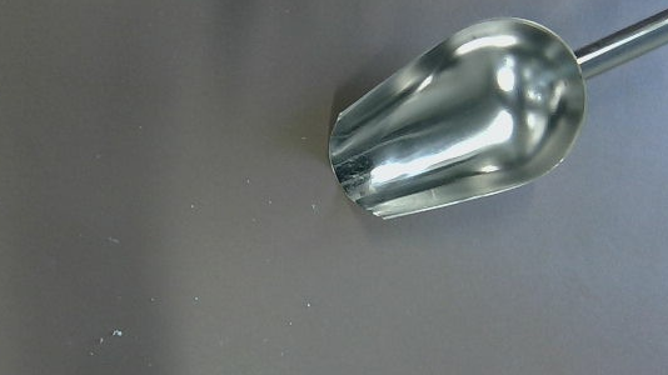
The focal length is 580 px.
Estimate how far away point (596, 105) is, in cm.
38.0
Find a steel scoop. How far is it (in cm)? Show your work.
Pixel: (458, 118)
Endpoints: (487, 20), (556, 165)
Span in the image = sqrt((556 - 487)**2 + (165 - 20)**2) = 161 px
Real span ~ 9.3 cm
Depth = focal length * real span / span in the image = 580 * 9.3 / 161 = 33.5 cm
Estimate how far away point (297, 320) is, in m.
0.369
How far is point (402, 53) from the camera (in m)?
0.364
